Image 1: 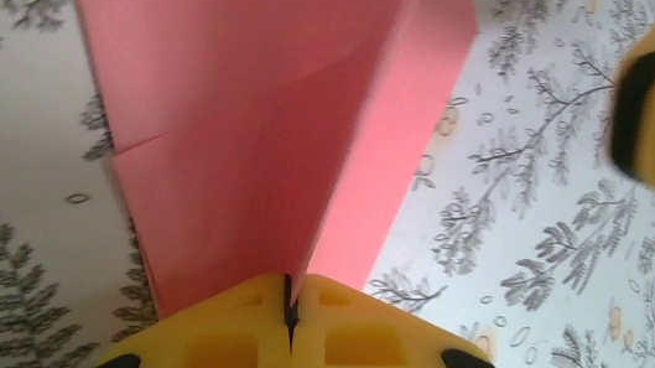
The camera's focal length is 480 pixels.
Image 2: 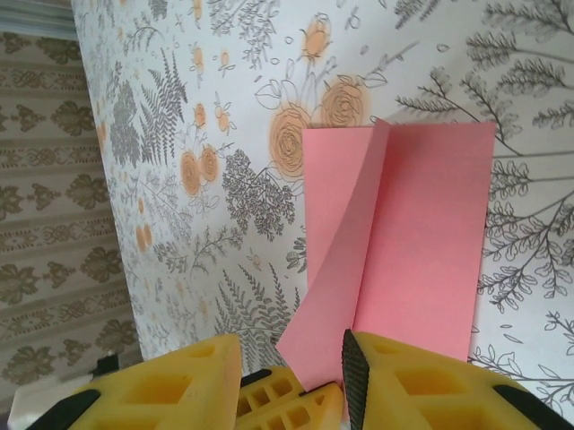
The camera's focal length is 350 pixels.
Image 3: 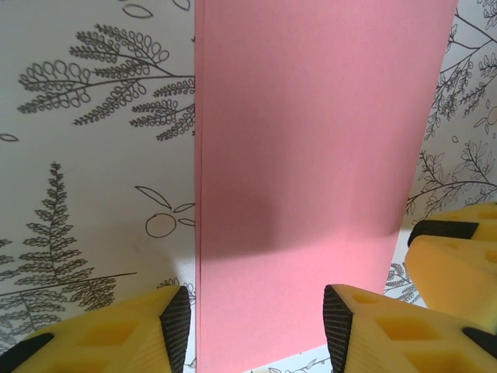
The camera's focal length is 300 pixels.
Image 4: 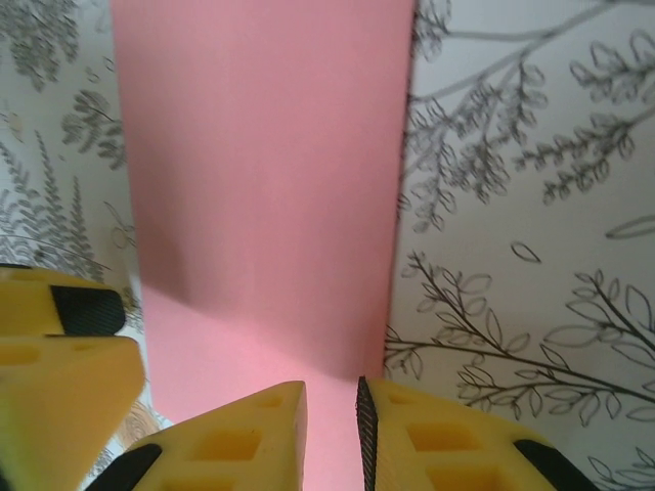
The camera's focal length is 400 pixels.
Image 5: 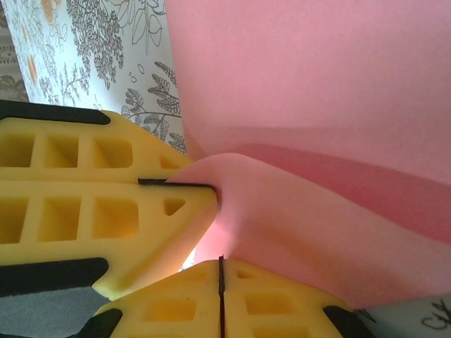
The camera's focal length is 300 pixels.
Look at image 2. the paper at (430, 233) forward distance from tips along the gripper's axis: 5.4 centimetres
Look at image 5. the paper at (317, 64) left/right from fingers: right: 1.7 centimetres
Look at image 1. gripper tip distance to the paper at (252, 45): 5.0 centimetres
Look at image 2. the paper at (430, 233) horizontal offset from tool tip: right: 5.6 centimetres
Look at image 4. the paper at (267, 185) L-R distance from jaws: left: 1.7 centimetres
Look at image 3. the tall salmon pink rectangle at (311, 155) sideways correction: right: 1.8 centimetres
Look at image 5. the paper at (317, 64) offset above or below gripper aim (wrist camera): up: 6.4 centimetres
